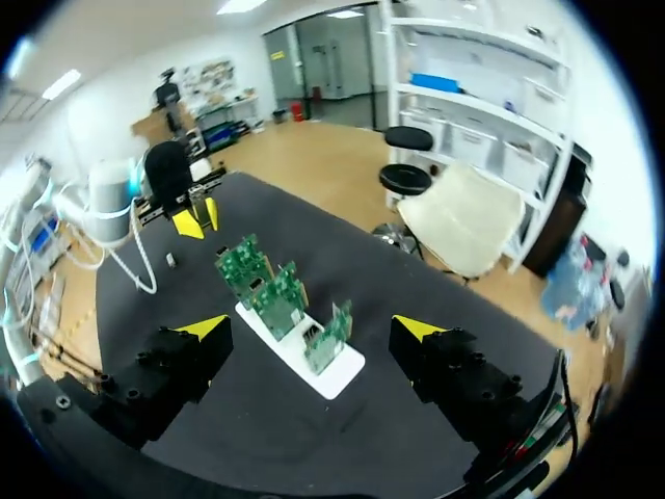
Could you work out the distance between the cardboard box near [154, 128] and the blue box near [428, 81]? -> 3255 mm
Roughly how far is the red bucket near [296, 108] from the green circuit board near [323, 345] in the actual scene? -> 4584 mm
